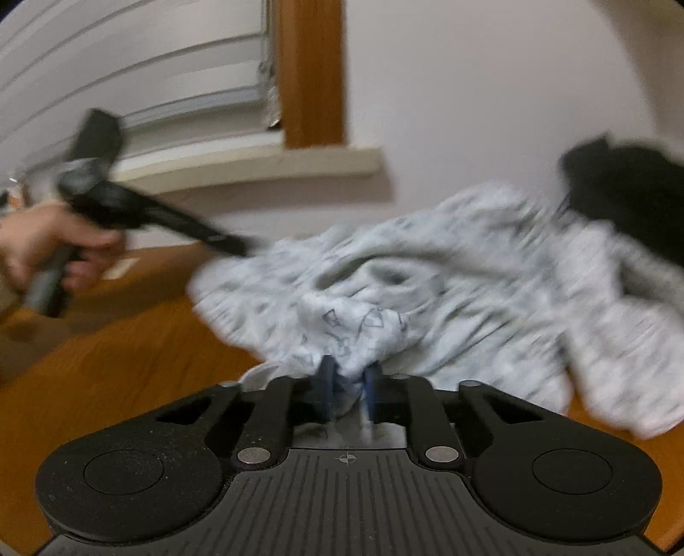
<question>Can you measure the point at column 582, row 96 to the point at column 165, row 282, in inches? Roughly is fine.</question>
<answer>25 in.</answer>
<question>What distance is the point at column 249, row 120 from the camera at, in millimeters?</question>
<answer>400 mm.</answer>
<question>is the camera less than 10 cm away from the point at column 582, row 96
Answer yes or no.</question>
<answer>No.</answer>
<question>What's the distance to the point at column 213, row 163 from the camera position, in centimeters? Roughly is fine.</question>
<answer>30 cm.</answer>
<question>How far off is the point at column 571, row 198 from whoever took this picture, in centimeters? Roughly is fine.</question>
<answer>35 cm.</answer>
